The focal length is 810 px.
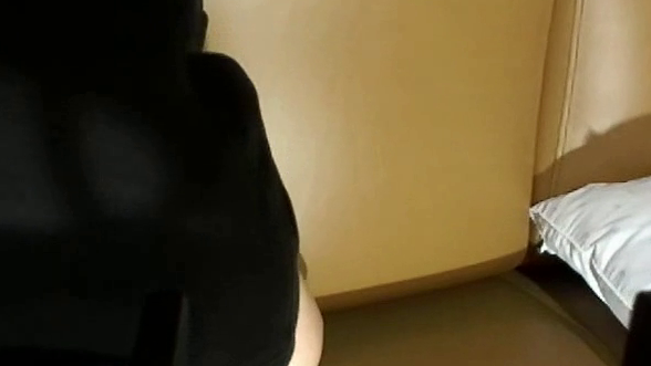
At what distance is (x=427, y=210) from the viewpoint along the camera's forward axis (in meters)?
1.001

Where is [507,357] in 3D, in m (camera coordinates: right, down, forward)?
(0.211, 0.205, 0.956)

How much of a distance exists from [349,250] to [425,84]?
21.2 cm

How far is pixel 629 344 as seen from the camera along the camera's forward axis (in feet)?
0.537

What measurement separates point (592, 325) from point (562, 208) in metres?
0.149

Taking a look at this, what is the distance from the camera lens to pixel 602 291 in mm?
948

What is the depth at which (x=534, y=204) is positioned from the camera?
42.41 inches

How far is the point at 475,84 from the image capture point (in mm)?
965

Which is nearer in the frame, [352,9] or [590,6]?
[352,9]

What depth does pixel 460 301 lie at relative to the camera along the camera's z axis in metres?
1.041

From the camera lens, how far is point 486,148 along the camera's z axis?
39.38 inches

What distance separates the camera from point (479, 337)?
98.4 centimetres

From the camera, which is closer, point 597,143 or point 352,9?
point 352,9

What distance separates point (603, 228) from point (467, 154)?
0.178 metres

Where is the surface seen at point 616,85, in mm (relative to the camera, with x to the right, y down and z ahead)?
(353, -117, 1040)

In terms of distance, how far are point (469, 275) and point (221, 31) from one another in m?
0.469

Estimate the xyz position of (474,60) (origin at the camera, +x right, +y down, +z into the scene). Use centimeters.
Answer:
(16.7, -13.8, 95.3)

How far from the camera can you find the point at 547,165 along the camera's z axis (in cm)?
105.7

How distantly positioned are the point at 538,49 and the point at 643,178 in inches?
8.59

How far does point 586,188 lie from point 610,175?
42mm
